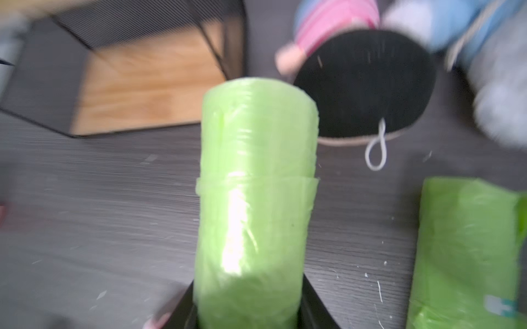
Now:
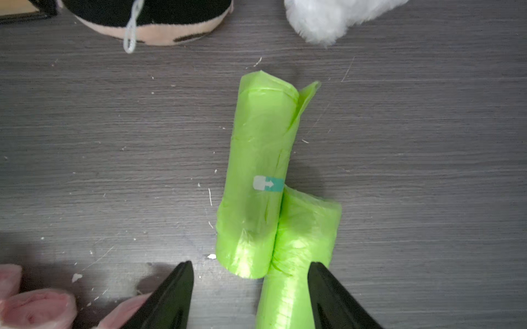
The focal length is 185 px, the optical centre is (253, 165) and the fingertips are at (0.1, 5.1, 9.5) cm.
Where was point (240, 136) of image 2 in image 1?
[451, 242]
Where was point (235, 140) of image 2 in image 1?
[439, 244]
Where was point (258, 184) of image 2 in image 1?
[493, 306]
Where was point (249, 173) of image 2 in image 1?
[475, 289]
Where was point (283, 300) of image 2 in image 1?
out of view
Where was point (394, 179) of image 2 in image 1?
out of view
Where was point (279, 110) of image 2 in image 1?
[505, 224]
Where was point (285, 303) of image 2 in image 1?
out of view
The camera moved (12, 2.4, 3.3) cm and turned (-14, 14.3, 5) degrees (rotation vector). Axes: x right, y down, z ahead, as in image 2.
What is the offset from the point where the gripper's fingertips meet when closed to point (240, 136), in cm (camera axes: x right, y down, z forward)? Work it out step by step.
Match in image 1: (451, 242)
Lens distortion: small
Corrected for the turn = (451, 242) rotated by (14, -14.3, -5) degrees = (368, 172)
Disparity in x = 368 - 240 = 128 px
Pixels from centre = 368 - 253 = 115 px
Depth = (focal length * move right - pixels from centre * move ahead) / disparity = (185 * 12 - 115 * 3.3) / 128 = (2220 - 379.5) / 128 = 1840.5 / 128 = 14.4 cm
Right of the camera ≈ -1.0 cm
Down from the camera ≈ -2.1 cm
From the fingertips = (right, down, depth) - fingertips = (-1.0, -2.1, 14.4) - (0.1, 5.1, 9.5) = (-1.1, -7.2, 4.9) cm
Is that point where the fingertips would close? no
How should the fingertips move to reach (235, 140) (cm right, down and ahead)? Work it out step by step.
Match in image 1: (439, 244)
Lens distortion: small
Corrected for the turn = (439, 244) rotated by (14, -14.3, -5) degrees = (360, 175)
Disparity in x = 360 - 235 = 125 px
Pixels from centre = 360 - 253 = 107 px
Depth = (focal length * move right - pixels from centre * move ahead) / disparity = (185 * 12 - 107 * 3.3) / 125 = (2220 - 353.1) / 125 = 1866.9 / 125 = 14.9 cm
Right of the camera = (x - centre x) * depth / focal length = (235 - 253) * 14.9 / 185 = -1.4 cm
Down from the camera = (y - centre y) * depth / focal length = (140 - 165) * 14.9 / 185 = -2.0 cm
From the fingertips = (right, down, depth) - fingertips = (-1.4, -2.0, 14.9) - (0.1, 5.1, 9.5) = (-1.5, -7.1, 5.4) cm
Is that point where the fingertips would close? no
